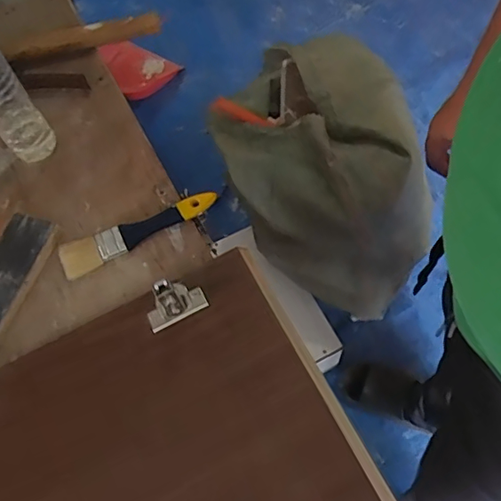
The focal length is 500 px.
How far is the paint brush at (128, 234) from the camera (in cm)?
58.3
